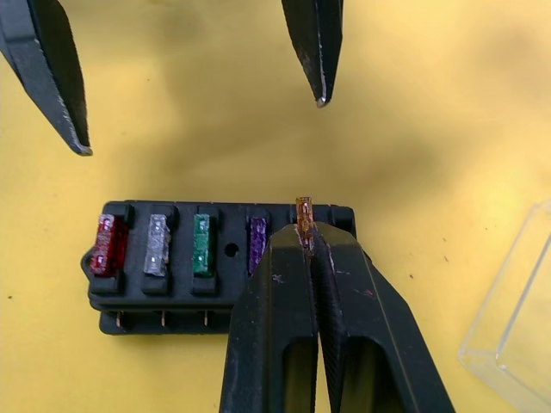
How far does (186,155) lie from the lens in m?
0.17

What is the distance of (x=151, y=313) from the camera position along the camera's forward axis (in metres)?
0.12

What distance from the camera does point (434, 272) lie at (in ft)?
0.52

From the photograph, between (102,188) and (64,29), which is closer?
(64,29)

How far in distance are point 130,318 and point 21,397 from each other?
0.150 feet

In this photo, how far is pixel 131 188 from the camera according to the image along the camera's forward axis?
0.506ft

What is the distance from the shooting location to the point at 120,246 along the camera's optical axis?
11.7cm

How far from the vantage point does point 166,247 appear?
0.12m

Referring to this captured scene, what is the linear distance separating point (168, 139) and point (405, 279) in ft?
0.43

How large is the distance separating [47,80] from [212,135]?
0.09 meters

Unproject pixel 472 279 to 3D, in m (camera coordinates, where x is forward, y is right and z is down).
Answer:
(0.158, 0.093, 0.037)

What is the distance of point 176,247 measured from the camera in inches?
4.75

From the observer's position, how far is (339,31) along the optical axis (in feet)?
0.34

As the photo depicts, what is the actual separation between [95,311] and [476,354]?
159 millimetres

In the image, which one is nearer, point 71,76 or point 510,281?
point 71,76

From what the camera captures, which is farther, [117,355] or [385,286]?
[117,355]

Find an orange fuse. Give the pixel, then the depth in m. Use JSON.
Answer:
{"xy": [302, 209], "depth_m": 0.100}

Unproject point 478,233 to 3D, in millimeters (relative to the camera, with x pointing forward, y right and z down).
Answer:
(168, 102, 16)
